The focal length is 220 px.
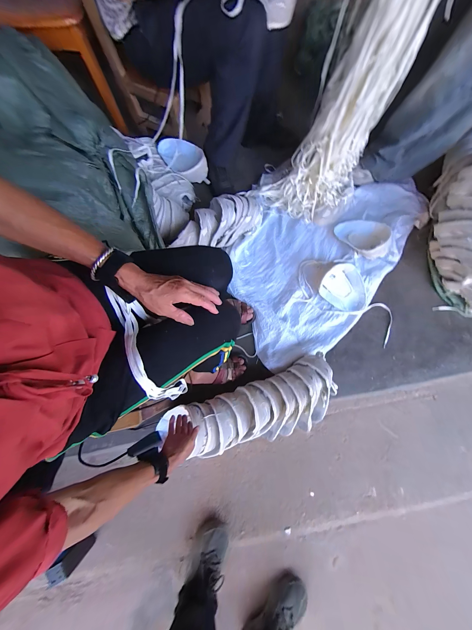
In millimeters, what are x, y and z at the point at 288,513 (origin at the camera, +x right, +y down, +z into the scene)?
(180, 685, 759)

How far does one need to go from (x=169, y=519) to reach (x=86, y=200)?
1.080 meters

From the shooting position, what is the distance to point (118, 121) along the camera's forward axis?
1.097 meters

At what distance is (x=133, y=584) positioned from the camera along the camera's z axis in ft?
2.373

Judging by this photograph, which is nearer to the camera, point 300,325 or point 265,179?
point 300,325

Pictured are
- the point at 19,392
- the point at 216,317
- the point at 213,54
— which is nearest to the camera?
the point at 19,392

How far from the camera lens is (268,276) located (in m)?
0.956

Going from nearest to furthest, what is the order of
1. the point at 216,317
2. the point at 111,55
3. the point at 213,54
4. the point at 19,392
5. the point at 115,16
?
the point at 19,392 → the point at 216,317 → the point at 213,54 → the point at 115,16 → the point at 111,55

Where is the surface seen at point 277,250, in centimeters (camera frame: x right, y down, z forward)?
(18.7, -28.7, 98.5)

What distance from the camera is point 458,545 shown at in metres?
0.816

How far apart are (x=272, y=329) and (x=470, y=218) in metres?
0.797

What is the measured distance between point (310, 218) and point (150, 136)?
876mm

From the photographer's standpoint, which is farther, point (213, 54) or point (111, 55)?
point (111, 55)

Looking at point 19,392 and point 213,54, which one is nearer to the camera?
point 19,392

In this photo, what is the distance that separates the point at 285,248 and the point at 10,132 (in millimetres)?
1016

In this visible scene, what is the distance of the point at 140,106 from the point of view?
1087 millimetres

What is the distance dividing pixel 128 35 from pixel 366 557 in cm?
222.5

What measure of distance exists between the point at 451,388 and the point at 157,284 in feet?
3.672

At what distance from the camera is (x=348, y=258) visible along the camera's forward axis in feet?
3.170

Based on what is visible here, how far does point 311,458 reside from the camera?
808 mm

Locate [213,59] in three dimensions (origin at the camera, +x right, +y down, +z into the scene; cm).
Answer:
(-7.2, -81.4, 70.0)

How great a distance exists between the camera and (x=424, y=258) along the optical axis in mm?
1001

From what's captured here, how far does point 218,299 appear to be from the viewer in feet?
1.393
